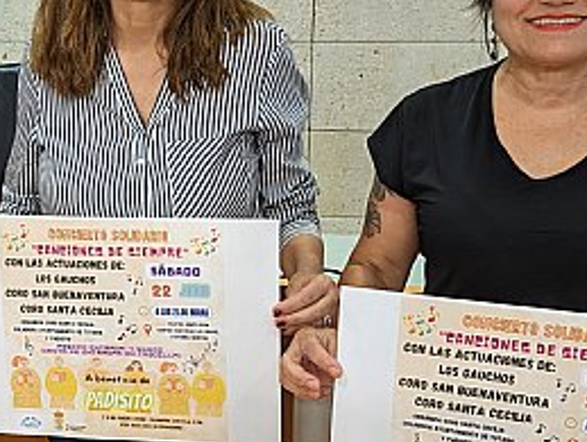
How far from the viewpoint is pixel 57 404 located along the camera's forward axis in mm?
1316

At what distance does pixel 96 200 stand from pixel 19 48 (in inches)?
102

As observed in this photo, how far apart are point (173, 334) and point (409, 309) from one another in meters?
0.31

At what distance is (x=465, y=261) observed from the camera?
119 centimetres

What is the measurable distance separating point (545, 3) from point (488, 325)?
361 mm

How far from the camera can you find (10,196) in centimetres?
136

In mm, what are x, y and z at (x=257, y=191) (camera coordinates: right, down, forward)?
(-52, -40, 1355)

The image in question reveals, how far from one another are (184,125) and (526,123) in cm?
42

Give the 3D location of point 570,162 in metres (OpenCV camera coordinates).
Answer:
(0.30, -0.06, 1.15)

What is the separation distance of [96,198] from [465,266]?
18.9 inches

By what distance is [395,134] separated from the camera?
1233 mm

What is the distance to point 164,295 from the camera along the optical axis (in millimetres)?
1261

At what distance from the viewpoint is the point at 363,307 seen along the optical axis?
1.19m

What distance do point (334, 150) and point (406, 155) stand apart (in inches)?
97.3

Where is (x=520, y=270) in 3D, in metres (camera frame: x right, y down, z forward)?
(0.26, 0.06, 1.17)

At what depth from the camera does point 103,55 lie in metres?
1.31

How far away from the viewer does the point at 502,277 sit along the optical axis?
1179mm

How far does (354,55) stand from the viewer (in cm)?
357
